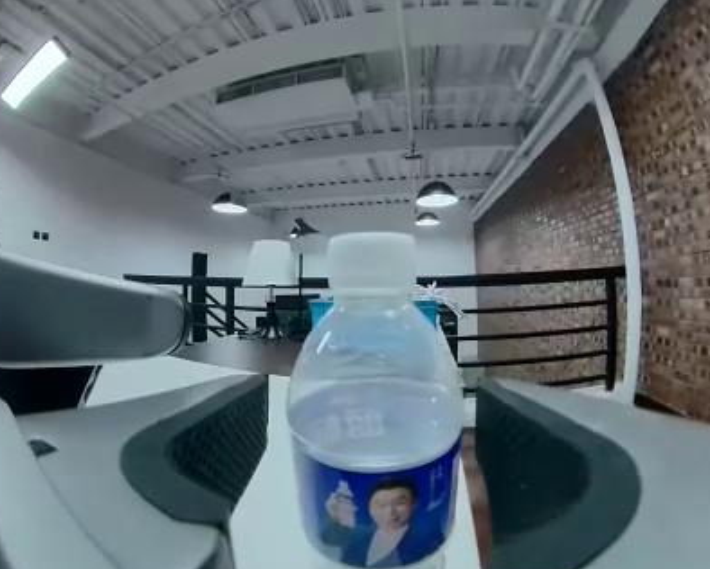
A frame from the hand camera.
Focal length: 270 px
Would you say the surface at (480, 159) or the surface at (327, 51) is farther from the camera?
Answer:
the surface at (480, 159)
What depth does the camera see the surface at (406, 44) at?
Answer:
1.37 metres
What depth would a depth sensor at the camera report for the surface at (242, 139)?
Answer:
3.23 metres
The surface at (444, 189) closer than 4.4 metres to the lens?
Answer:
yes
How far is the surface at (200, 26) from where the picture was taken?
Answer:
1.36 metres
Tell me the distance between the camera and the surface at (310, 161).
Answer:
3.41 metres
